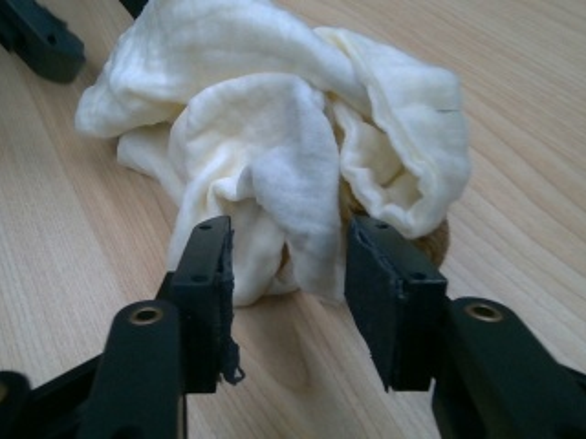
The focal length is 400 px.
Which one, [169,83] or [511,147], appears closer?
[169,83]

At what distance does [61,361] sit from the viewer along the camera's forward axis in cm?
12.7

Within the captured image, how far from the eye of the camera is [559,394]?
0.054m

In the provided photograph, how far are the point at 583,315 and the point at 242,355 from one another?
0.114 m

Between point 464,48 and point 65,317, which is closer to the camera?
point 65,317

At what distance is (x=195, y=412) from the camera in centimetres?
12.1

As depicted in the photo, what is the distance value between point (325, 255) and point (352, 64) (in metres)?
0.052

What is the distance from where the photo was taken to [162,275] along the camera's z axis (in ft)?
0.471

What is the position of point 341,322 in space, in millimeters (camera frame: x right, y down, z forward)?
(16, 35, 137)

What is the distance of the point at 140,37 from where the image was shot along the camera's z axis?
133 mm

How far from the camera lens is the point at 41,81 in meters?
0.198

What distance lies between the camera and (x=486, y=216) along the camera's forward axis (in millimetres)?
160

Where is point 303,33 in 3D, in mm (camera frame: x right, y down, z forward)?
(2, -49, 105)

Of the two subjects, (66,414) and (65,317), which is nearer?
(66,414)

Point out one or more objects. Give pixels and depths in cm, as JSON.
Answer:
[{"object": "cloth", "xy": [270, 165], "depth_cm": 9.9}]

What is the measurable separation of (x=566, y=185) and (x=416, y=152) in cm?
10.3

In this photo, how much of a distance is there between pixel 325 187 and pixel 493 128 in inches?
4.80

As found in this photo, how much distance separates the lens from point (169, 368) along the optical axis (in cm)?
5.4
